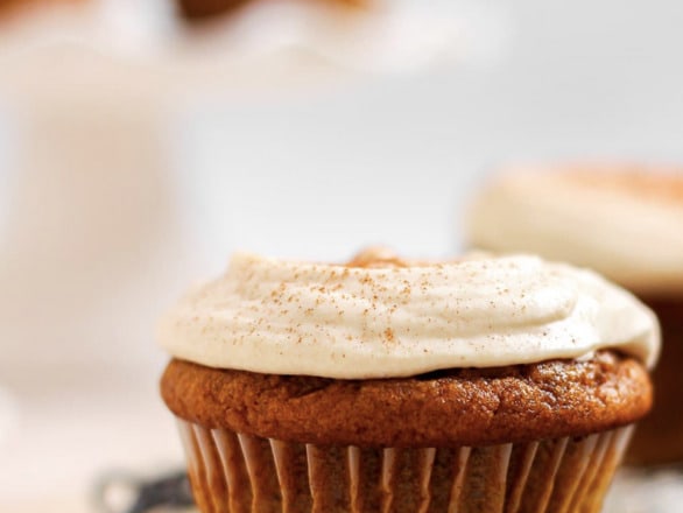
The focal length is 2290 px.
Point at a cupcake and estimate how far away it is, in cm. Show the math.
Location: (405, 440)
Opposite edges: (188, 457), (646, 408)
Size in the image = sqrt((646 - 188)**2 + (457 - 408)**2) = 461 px
Physical size ~ 6.7 cm
Distance = focal length * physical size / size in the image = 2290 * 6.7 / 461 = 33.3 cm
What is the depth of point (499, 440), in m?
0.33
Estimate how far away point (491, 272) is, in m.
0.33
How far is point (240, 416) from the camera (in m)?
0.33
